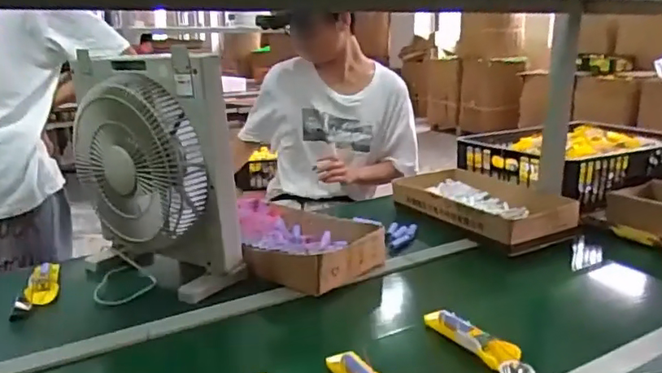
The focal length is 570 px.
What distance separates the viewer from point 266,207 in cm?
126.4

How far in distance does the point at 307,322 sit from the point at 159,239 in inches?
12.54

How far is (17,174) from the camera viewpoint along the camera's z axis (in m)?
1.276

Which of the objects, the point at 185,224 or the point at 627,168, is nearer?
the point at 185,224

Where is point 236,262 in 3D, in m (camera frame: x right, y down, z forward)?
(-0.167, 0.134, 0.994)

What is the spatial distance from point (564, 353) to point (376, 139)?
731 mm

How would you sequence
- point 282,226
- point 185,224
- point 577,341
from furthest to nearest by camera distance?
1. point 577,341
2. point 282,226
3. point 185,224

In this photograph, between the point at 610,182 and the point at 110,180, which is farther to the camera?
the point at 610,182

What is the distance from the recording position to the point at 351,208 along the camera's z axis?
4.695 ft

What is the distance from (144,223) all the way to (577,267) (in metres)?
0.966

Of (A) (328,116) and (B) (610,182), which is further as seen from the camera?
(A) (328,116)

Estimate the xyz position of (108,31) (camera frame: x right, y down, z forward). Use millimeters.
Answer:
(-536, -374, 1363)

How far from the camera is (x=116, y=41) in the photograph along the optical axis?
139.2 cm

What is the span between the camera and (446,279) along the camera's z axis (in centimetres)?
124.0

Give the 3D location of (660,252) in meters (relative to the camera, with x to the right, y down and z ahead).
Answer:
(0.702, 0.139, 1.203)

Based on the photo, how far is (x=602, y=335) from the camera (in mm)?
1306

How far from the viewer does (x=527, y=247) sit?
114.8 centimetres

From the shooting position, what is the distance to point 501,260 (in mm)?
1262

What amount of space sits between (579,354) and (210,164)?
976mm

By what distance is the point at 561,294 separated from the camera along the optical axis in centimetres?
134.1

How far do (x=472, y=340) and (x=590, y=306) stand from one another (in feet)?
2.162

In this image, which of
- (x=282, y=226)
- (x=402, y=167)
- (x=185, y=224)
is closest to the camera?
(x=185, y=224)

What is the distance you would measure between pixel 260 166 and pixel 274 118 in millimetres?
800
